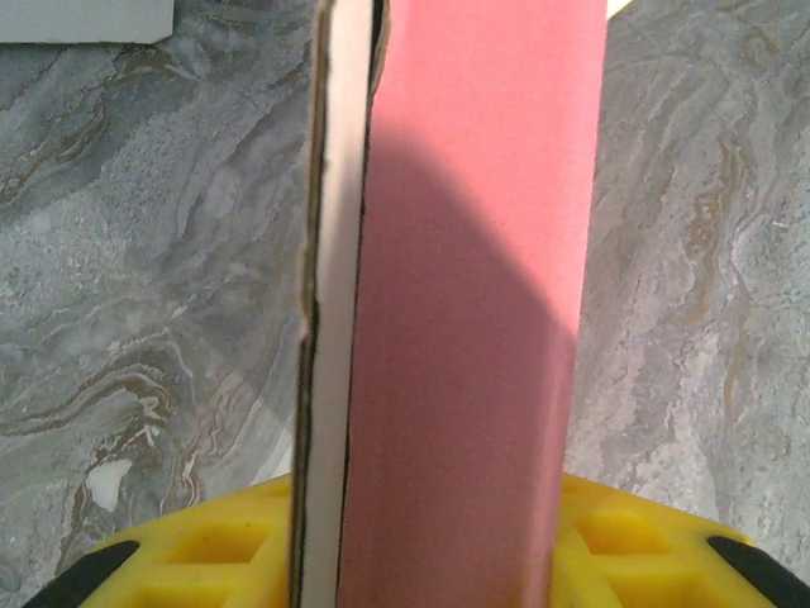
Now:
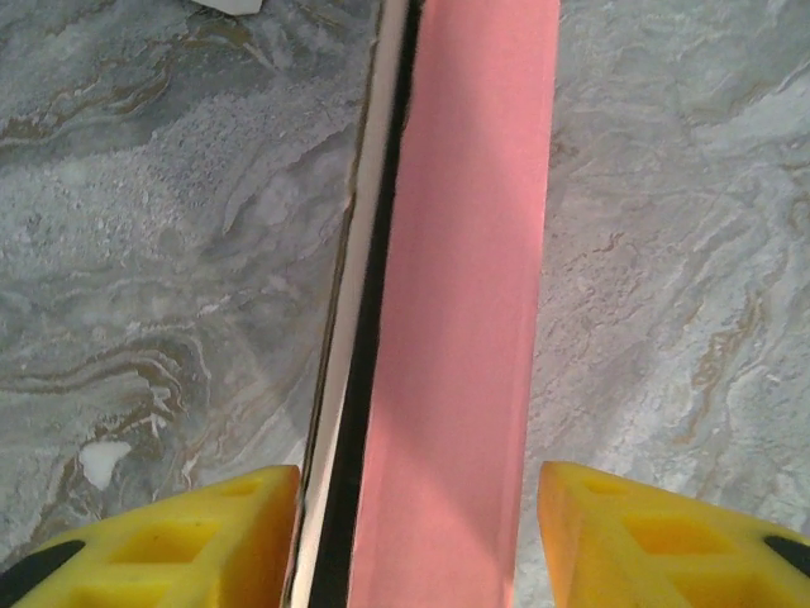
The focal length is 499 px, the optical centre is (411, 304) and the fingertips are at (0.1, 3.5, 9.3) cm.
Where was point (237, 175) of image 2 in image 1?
[182, 181]
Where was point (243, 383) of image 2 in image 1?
[224, 373]
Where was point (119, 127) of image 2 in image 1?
[72, 171]
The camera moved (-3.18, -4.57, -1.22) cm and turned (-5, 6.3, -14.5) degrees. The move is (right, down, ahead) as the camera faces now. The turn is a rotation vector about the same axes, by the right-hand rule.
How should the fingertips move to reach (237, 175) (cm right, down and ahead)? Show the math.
In image 1: (182, 181)
Lens distortion: small
Corrected for the turn = (182, 181) rotated by (5, -6.3, 14.5) degrees = (152, 59)
Parallax in y = 59 - 175 = -116 px
Pixels from centre = 59 - 304 = -245 px
Depth = (focal length · move down - pixels from centre · move ahead) / parallax = (499 · (-4.57) - (-245) · (-1.22)) / (-116) = (-2280.43 - 298.9) / (-116) = -2579.33 / (-116) = 22.2 cm
Right of the camera = (x - centre x) · depth / focal length = (237 - 411) · 22.2 / 499 = -7.7 cm
Down from the camera = (y - centre y) · depth / focal length = (175 - 304) · 22.2 / 499 = -5.7 cm
From the fingertips = (right, down, depth) - fingertips = (-7.7, -5.7, 22.2) - (0.1, 3.5, 9.3) = (-7.8, -9.2, 12.9) cm
Between the fingers? no
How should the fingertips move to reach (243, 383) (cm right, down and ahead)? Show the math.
In image 1: (224, 373)
Lens distortion: small
Corrected for the turn = (224, 373) rotated by (5, -6.3, 14.5) degrees = (153, 274)
Parallax in y = 274 - 383 = -109 px
Pixels from centre = 274 - 304 = -30 px
Depth = (focal length · move down - pixels from centre · move ahead) / parallax = (499 · (-4.57) - (-30) · (-1.22)) / (-109) = (-2280.43 - 36.6) / (-109) = -2317.03 / (-109) = 21.3 cm
Right of the camera = (x - centre x) · depth / focal length = (243 - 411) · 21.3 / 499 = -7.2 cm
Down from the camera = (y - centre y) · depth / focal length = (383 - 304) · 21.3 / 499 = 3.4 cm
From the fingertips = (right, down, depth) - fingertips = (-7.2, 3.4, 21.3) - (0.1, 3.5, 9.3) = (-7.3, -0.1, 12.0) cm
Between the fingers? no
